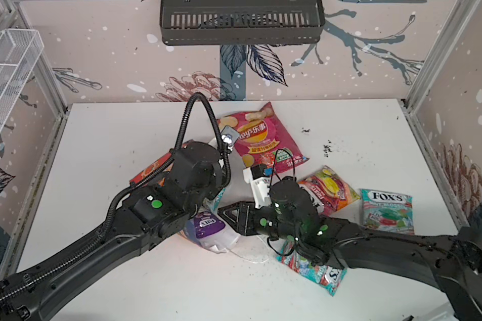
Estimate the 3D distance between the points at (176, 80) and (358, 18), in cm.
58.0
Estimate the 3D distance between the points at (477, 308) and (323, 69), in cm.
85.6
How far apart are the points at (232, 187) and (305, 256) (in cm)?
31.4
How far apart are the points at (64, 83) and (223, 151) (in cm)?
79.5
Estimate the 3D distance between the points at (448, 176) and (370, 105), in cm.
30.9
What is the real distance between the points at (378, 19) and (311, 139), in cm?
39.1
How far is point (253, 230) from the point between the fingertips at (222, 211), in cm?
10.3
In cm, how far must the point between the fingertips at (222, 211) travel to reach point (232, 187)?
11.2
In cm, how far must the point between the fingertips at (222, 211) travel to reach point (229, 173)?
16.8
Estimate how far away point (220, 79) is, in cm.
121.3
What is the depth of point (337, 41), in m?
1.091
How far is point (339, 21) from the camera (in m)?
1.051
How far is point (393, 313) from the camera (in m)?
0.820
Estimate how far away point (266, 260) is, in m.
0.897
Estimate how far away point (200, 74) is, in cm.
119.6
